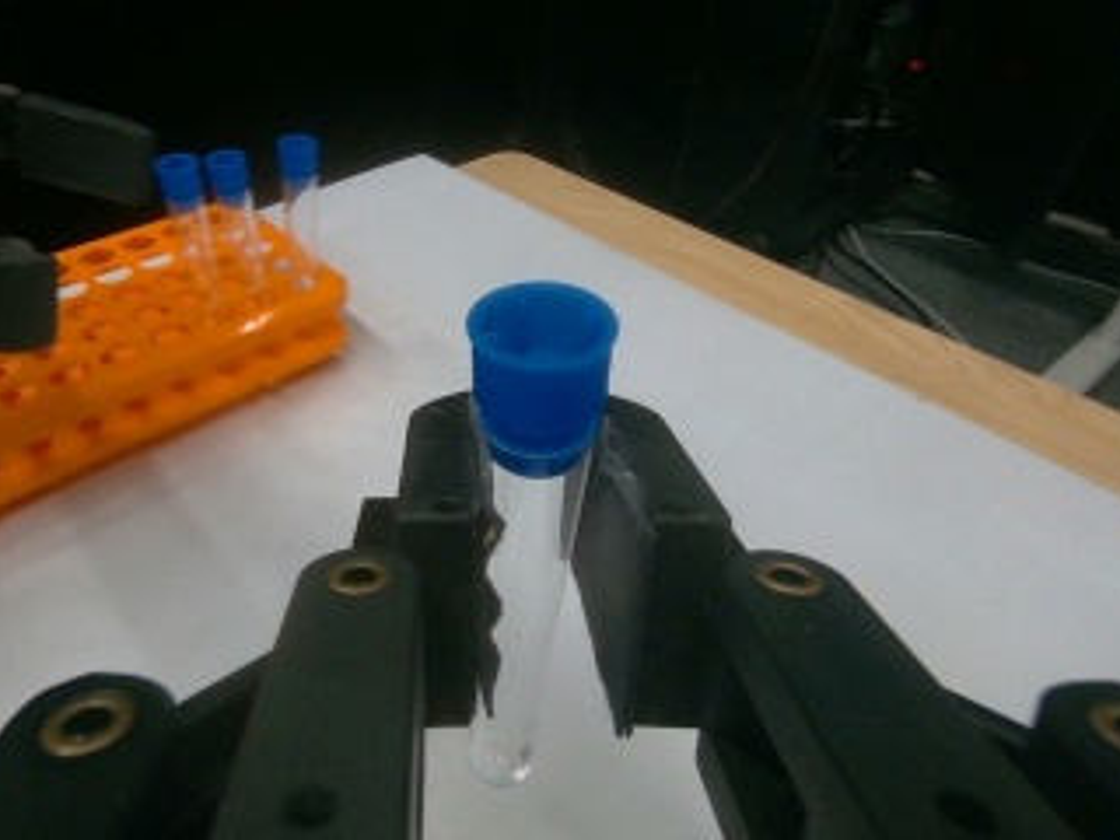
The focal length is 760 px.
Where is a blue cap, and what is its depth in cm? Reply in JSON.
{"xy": [540, 323], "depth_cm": 7.3}
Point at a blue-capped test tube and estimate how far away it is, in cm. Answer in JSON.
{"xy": [299, 148], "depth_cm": 32.4}
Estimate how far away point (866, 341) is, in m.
0.445
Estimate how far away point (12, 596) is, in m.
0.291
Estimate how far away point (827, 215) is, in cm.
167.5
